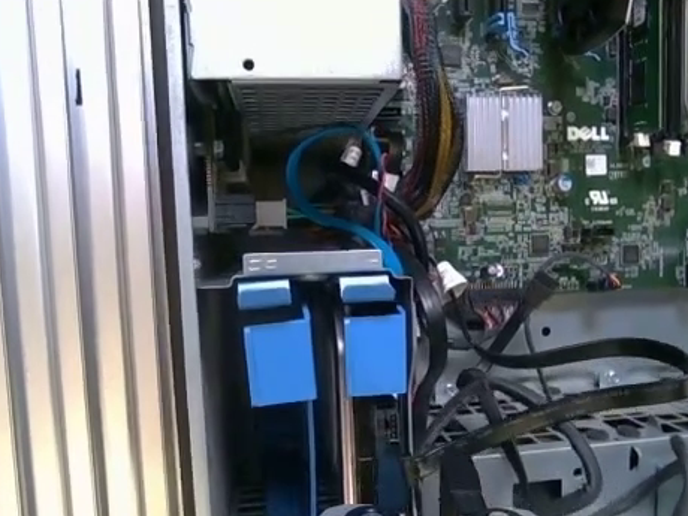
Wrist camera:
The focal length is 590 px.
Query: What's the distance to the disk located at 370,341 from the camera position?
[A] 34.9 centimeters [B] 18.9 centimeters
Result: B
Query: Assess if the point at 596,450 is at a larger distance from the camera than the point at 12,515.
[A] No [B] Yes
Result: A
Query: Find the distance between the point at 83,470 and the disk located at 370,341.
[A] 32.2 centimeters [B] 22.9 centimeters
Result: B
